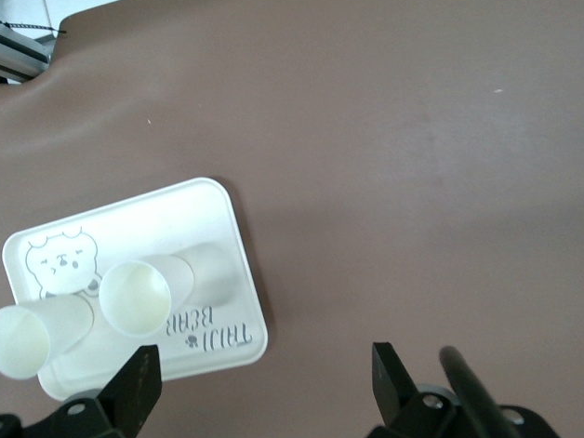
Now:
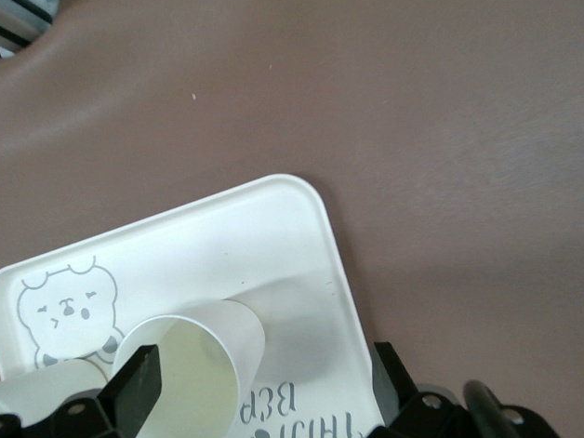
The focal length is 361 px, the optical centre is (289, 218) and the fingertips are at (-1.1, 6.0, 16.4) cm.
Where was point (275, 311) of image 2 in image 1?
[200, 262]
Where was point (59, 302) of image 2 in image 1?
[56, 257]
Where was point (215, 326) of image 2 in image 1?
[161, 270]
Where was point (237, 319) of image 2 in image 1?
[176, 267]
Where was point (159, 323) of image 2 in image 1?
[126, 267]
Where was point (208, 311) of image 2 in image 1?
[158, 261]
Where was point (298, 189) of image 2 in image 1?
[215, 187]
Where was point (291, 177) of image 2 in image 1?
[210, 180]
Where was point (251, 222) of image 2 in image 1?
[186, 207]
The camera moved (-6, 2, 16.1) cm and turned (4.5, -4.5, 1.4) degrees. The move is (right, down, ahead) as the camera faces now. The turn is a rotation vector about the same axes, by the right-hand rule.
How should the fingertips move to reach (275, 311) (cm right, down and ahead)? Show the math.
In image 1: (200, 262)
Lens distortion: small
Corrected for the turn = (200, 262) rotated by (-4.5, 4.5, -1.4) degrees = (230, 292)
Disparity in x = 230 − 275 = -45 px
Pixels from centre = 230 − 289 = -59 px
Depth = (focal length × move right − pixels from centre × move ahead) / disparity = (361 × (-6) − (-59) × 16.1) / (-45) = (-2166 − (-949.9)) / (-45) = -1216.1 / (-45) = 27.0 cm
Right of the camera = (x − centre x) × depth / focal length = (275 − 289) × 27.0 / 361 = -1.0 cm
Down from the camera = (y − centre y) × depth / focal length = (311 − 218) × 27.0 / 361 = 7.0 cm
Offset = (right, down, depth) − fingertips = (-1.0, 7.0, 27.0) − (-1.1, 6.0, 16.4) = (0.1, 1.0, 10.6) cm
Is that point where the fingertips would close? no
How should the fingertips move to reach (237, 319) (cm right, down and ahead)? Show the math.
In image 1: (176, 267)
Lens distortion: small, but there's too little parallax to triangulate reliably
Depth by eye ≈ 23.7 cm
Right of the camera = (x − centre x) × depth / focal length = (237 − 289) × 23.7 / 361 = -3.4 cm
Down from the camera = (y − centre y) × depth / focal length = (319 − 218) × 23.7 / 361 = 6.6 cm
Offset = (right, down, depth) − fingertips = (-3.4, 6.6, 23.7) − (-1.1, 6.0, 16.4) = (-2.3, 0.6, 7.3) cm
Is that point where the fingertips would close? no
